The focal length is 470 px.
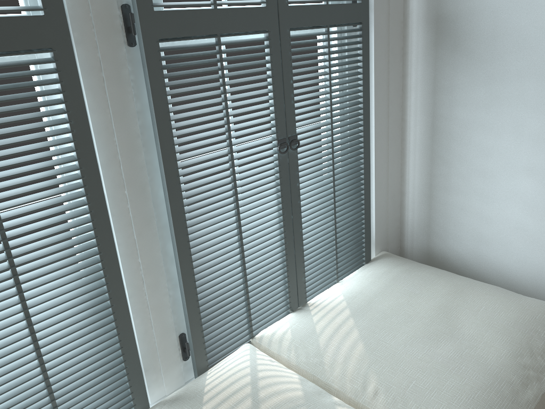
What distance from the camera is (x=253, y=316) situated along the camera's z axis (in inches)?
58.8

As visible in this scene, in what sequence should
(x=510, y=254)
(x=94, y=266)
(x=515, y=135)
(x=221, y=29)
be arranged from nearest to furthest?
1. (x=94, y=266)
2. (x=221, y=29)
3. (x=515, y=135)
4. (x=510, y=254)

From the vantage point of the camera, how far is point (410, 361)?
4.22 feet

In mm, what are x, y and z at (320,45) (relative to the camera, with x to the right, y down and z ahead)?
(163, -545, 1614)

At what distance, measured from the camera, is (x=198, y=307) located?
131 cm

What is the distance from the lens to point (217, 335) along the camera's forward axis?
138 centimetres

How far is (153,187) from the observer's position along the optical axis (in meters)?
1.21

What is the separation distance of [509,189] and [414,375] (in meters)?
0.80

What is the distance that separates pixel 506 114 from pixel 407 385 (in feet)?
3.17

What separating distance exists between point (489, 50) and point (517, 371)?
3.33ft

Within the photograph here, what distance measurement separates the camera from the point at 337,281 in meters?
1.77

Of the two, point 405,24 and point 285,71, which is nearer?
point 285,71

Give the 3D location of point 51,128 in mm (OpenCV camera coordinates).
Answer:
(-491, -169, 1047)

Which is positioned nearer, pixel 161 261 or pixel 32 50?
pixel 32 50

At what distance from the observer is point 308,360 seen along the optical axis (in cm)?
136

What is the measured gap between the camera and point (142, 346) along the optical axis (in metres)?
1.28

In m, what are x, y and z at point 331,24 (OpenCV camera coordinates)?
(0.18, -0.56, 1.47)

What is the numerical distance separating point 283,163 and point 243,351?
579 mm

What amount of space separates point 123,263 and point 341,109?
860mm

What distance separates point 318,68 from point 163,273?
0.77 meters

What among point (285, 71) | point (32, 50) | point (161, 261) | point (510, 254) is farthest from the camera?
point (510, 254)

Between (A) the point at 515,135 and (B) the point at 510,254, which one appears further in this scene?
(B) the point at 510,254

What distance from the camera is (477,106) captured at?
1657mm
